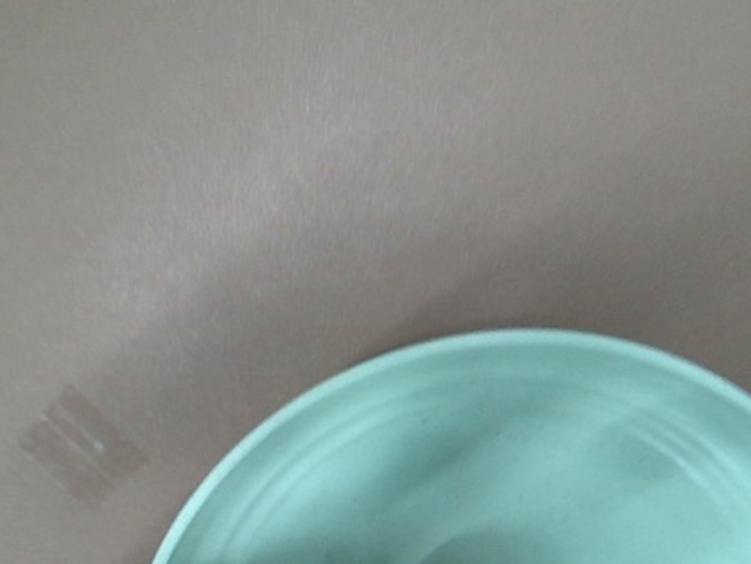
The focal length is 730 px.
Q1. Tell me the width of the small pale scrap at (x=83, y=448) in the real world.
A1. 2.7 cm

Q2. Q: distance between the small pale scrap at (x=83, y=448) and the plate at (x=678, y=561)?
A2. 16.4 cm

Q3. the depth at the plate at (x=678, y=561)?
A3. 19.4 cm

